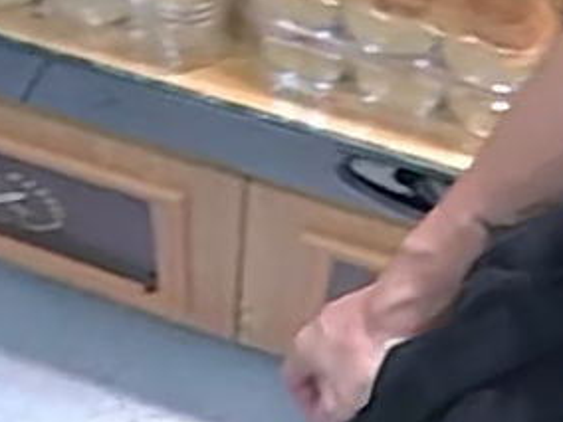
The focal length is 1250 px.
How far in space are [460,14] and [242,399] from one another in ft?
2.063

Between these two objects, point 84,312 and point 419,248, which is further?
point 84,312

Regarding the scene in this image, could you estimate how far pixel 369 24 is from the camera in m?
0.836

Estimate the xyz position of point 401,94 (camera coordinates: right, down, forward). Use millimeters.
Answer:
(83, -82, 894)

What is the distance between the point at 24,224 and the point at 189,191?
9.36 inches

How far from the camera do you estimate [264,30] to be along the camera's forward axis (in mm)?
866

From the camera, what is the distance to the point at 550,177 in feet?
1.631

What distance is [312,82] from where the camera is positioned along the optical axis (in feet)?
2.938

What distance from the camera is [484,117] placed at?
2.860ft

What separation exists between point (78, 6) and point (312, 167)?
0.211 meters

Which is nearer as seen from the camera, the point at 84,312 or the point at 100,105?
the point at 100,105

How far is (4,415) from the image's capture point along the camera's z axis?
130.1 centimetres

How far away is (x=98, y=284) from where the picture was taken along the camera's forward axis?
126.1 cm

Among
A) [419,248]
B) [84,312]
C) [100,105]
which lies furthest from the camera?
[84,312]

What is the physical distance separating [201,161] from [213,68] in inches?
3.90

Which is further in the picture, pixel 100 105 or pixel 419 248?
pixel 100 105

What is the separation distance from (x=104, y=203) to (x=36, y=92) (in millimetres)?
173

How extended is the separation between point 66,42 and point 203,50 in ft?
0.332

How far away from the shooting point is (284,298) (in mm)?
1130

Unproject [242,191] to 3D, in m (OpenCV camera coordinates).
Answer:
(-0.030, -0.016, 0.983)

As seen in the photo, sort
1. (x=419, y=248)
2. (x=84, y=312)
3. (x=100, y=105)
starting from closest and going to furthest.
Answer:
1. (x=419, y=248)
2. (x=100, y=105)
3. (x=84, y=312)

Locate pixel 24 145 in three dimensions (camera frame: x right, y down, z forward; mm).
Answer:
(-216, -55, 1040)

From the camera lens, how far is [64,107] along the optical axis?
0.959 meters
